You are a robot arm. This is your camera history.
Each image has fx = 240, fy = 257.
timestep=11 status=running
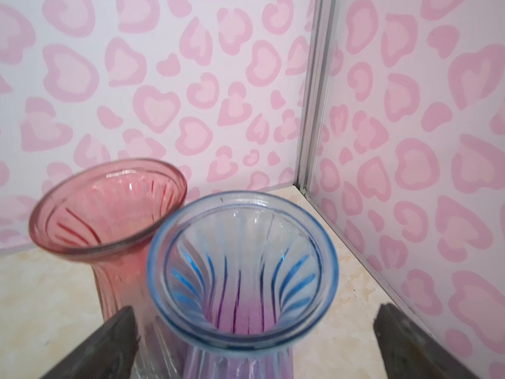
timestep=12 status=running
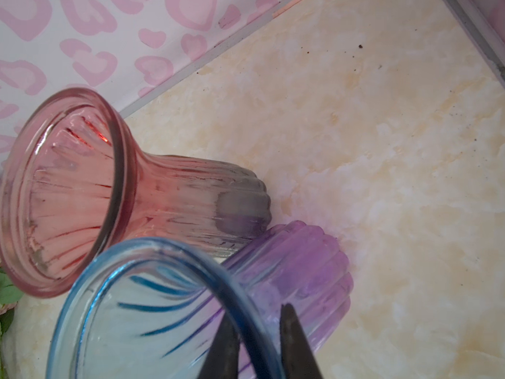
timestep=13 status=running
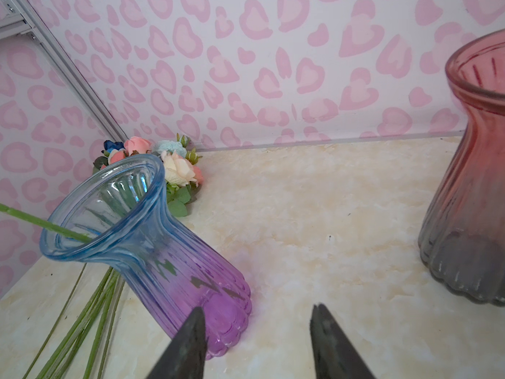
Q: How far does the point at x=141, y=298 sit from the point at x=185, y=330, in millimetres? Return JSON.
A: {"value_mm": 169}
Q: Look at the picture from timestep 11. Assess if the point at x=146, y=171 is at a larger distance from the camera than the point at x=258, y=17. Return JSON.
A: {"value": false}
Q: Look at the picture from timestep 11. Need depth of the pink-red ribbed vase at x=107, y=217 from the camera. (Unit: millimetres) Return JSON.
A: {"value_mm": 205}
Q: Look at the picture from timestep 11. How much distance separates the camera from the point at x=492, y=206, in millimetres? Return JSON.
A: {"value_mm": 270}
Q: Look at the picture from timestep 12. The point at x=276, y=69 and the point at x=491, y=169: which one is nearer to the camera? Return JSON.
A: {"value": "point at x=491, y=169"}
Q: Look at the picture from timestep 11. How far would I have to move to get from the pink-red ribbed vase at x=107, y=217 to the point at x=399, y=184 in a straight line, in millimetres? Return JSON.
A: {"value_mm": 389}
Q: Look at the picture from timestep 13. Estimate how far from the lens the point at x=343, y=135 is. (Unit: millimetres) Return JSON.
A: {"value_mm": 515}
